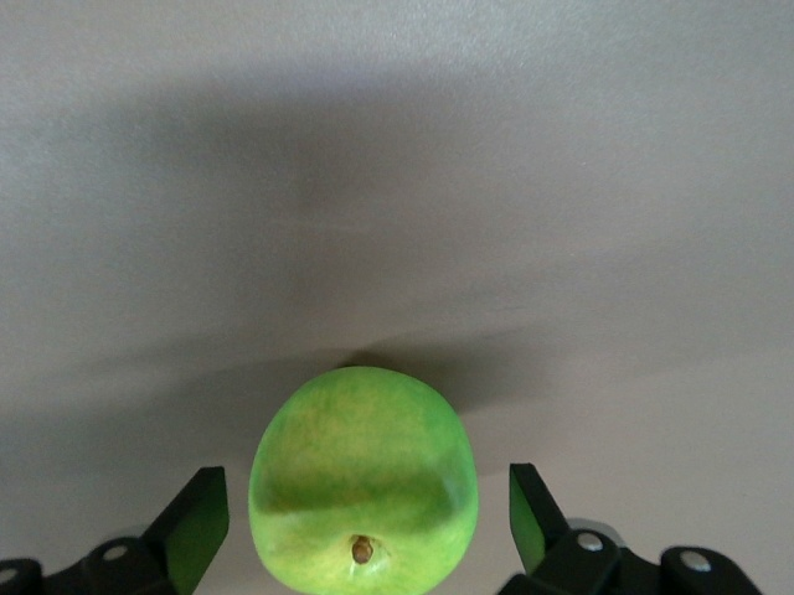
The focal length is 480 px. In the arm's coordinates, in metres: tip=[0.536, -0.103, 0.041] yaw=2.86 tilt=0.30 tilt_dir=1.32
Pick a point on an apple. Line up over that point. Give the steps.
Apple: pixel (362, 492)
Spot straight below the gripper: (368, 474)
Error right in the picture ~ 0.000 m
Error up in the picture ~ 0.007 m (measured parallel to the ground, though from here the point appears below the landing spot)
Picture right, in the arm's axes = (cos(yaw), sin(yaw)) = (cos(2.86), sin(2.86)) = (-0.961, 0.278)
Picture up, in the arm's axes = (-sin(yaw), cos(yaw)) = (-0.278, -0.961)
Move = error right * picture right + error up * picture up = 0.000 * (-0.961, 0.278) + 0.007 * (-0.278, -0.961) = (-0.002, -0.007) m
New position = tip + move = (0.536, -0.103) + (-0.002, -0.007) = (0.534, -0.110) m
Distance to move = sqrt((-0.002)**2 + (-0.007)**2) = 0.007 m
Lined up before moving (within 0.02 m)? 0.007 < 0.02, so yes
